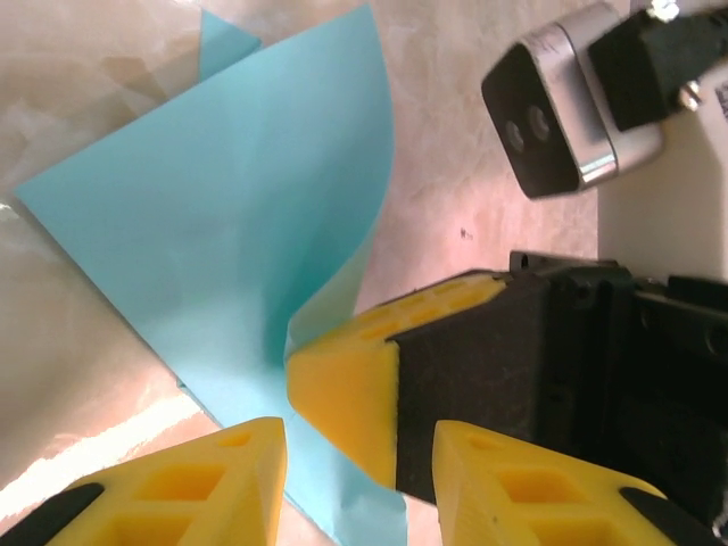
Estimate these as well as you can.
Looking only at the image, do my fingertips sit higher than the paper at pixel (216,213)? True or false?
false
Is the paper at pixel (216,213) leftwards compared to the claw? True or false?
true
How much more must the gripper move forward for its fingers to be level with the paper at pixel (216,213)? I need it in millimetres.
roughly 46 millimetres
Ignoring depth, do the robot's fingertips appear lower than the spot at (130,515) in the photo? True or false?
false
